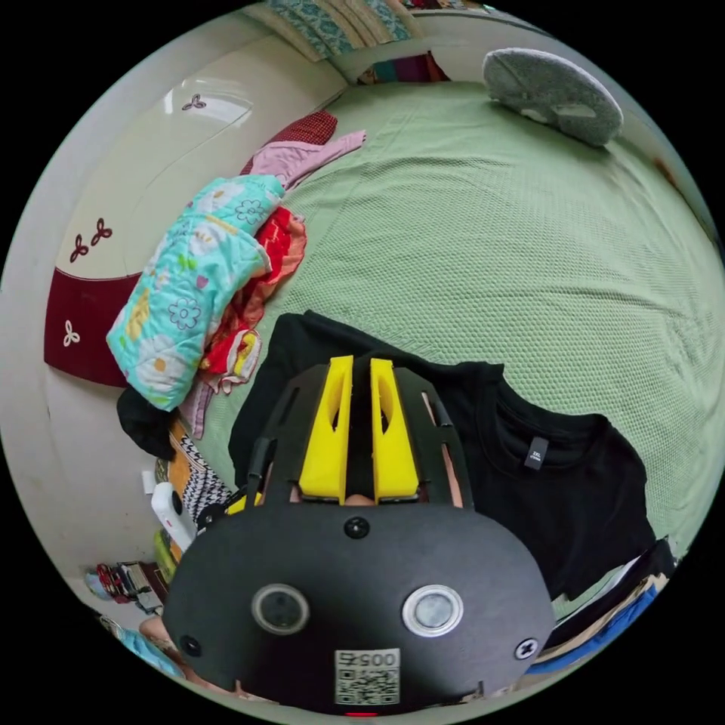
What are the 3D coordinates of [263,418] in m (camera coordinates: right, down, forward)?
(-0.164, 0.086, 0.317)

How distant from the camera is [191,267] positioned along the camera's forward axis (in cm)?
30.2

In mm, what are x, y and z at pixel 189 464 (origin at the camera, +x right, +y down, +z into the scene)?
(-582, 327, 513)

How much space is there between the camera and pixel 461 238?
0.893 feet

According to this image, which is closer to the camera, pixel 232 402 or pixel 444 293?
pixel 444 293

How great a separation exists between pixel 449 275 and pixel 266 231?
437 millimetres

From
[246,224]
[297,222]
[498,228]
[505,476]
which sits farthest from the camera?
[297,222]

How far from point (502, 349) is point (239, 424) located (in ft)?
1.38

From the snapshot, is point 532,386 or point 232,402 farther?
point 232,402

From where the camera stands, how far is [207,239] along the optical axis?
1.006 feet

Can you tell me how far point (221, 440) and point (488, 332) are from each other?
2.006 ft

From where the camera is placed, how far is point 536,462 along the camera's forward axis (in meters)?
0.19

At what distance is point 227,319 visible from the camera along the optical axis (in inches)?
16.34

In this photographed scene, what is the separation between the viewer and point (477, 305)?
252 mm

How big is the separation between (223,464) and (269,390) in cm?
32.0

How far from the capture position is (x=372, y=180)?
1.197 feet

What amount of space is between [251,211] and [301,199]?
169 millimetres

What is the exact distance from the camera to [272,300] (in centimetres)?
42.9

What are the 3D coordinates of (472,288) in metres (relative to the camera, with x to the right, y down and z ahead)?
(0.149, -0.106, 0.257)

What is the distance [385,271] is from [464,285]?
12.9 centimetres

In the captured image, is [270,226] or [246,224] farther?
[270,226]

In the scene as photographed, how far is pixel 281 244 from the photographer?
0.43 metres

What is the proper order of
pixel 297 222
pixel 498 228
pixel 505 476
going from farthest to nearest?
pixel 297 222
pixel 498 228
pixel 505 476
